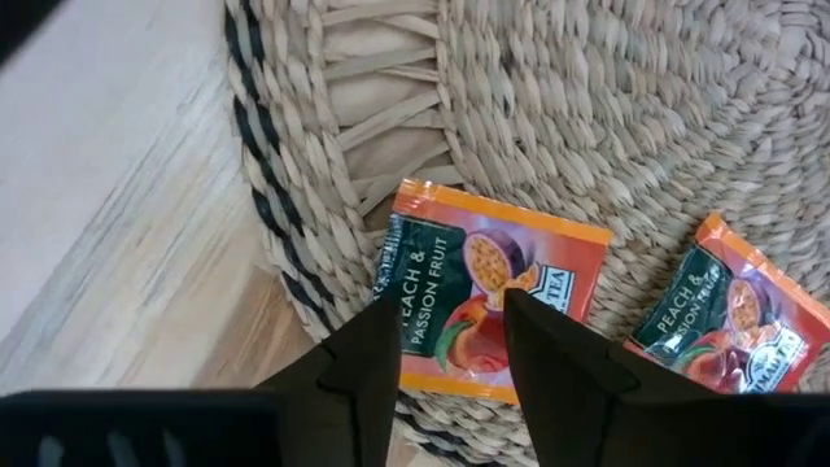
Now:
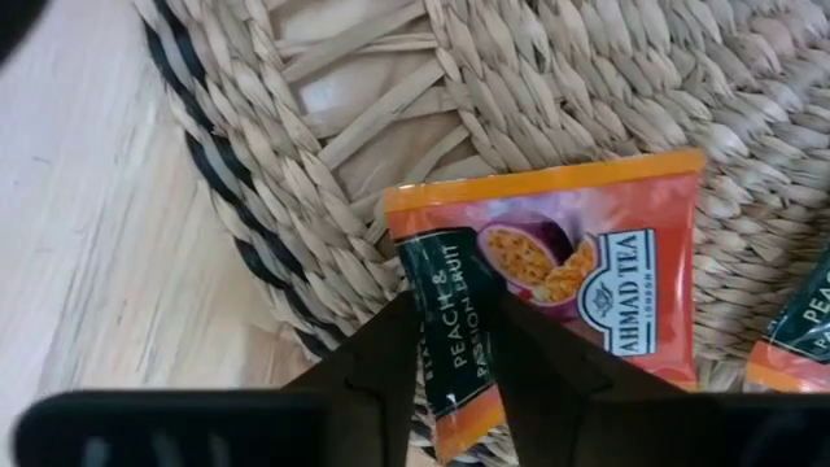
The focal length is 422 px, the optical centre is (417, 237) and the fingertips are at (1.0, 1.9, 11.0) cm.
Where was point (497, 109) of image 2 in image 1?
[472, 135]
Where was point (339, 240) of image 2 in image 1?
[336, 208]
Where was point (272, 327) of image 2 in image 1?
[270, 269]
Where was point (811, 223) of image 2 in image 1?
[667, 262]
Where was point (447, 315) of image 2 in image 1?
[408, 284]
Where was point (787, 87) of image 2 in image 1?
[660, 165]
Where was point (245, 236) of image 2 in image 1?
[262, 188]
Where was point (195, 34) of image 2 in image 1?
[264, 28]
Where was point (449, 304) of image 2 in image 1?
[414, 278]
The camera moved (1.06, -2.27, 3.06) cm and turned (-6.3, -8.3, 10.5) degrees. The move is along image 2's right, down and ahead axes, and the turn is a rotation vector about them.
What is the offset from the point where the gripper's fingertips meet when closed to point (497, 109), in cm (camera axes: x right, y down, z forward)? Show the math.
Same point in image 1: (472, 135)
Lens distortion: small
Corrected for the turn = (472, 135) rotated by (6.3, 8.3, -10.5) degrees = (513, 66)
Parallax in y = 66 - 109 = -43 px
Pixels from centre = 66 - 237 = -171 px
Depth = (focal length * move down - pixels from centre * move ahead) / parallax = (422 * (-2.27) - (-171) * 3.06) / (-43) = (-957.94 - (-523.26)) / (-43) = -434.68 / (-43) = 10.1 cm
Right of the camera = (x - centre x) * depth / focal length = (497 - 417) * 10.1 / 422 = 1.9 cm
Down from the camera = (y - centre y) * depth / focal length = (109 - 237) * 10.1 / 422 = -3.1 cm
Offset = (right, down, depth) - fingertips = (1.9, -3.1, 10.1) - (1.0, 1.9, 11.0) = (0.9, -5.0, -0.9) cm
Between the fingers? no
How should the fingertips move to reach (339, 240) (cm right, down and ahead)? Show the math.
Same point in image 1: (336, 208)
Lens distortion: small
Corrected for the turn = (336, 208) rotated by (6.3, 8.3, -10.5) degrees = (389, 172)
Parallax in y = 172 - 240 = -68 px
Pixels from centre = 172 - 237 = -65 px
Depth = (focal length * move down - pixels from centre * move ahead) / parallax = (422 * (-2.27) - (-65) * 3.06) / (-68) = (-957.94 - (-198.9)) / (-68) = -759.04 / (-68) = 11.2 cm
Right of the camera = (x - centre x) * depth / focal length = (339 - 417) * 11.2 / 422 = -2.1 cm
Down from the camera = (y - centre y) * depth / focal length = (240 - 237) * 11.2 / 422 = 0.1 cm
Offset = (right, down, depth) - fingertips = (-2.1, 0.1, 11.2) - (1.0, 1.9, 11.0) = (-3.1, -1.8, 0.2) cm
Between the fingers? maybe
